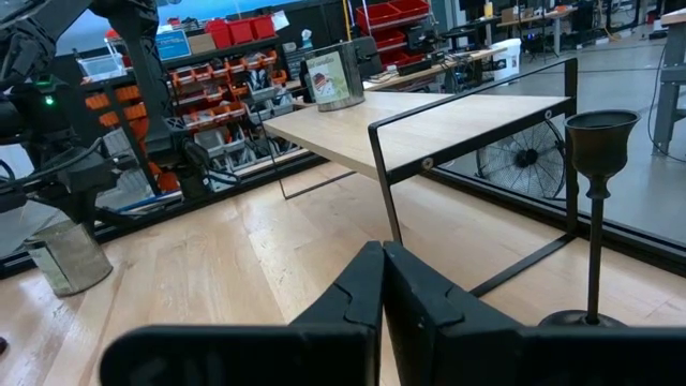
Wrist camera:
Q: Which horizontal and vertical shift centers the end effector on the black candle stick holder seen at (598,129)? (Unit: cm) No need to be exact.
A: The offset is 12 centimeters to the right and 3 centimeters up.
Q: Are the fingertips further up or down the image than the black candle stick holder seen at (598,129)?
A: In the image, the fingertips appear further down.
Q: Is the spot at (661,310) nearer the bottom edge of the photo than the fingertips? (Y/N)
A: Y.
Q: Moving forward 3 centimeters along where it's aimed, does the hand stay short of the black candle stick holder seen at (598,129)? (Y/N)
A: Y.
